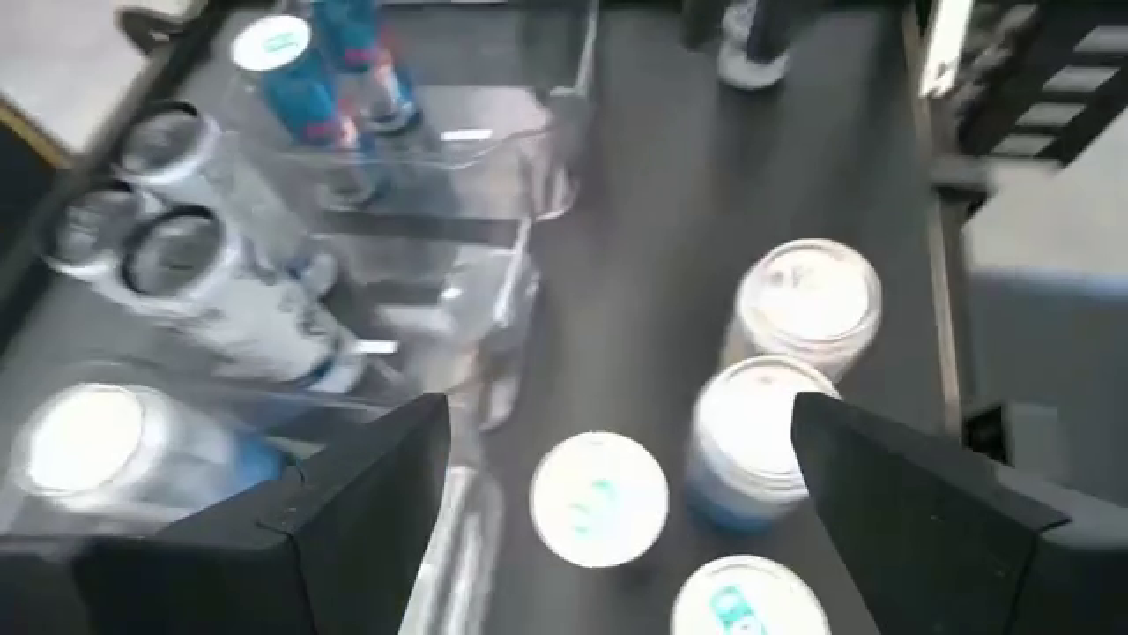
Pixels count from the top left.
Wider than 10 centimetres? I mean the silver-topped soda can seen at x=230, y=300.
no
Given the blue-tabbed can seen at x=374, y=59 and the silver-topped soda can seen at x=230, y=300, return the one farther from the camera.
the blue-tabbed can
Let me know the length of the silver-topped soda can seen at x=230, y=300. (in cm) No need to be exact.
16 centimetres
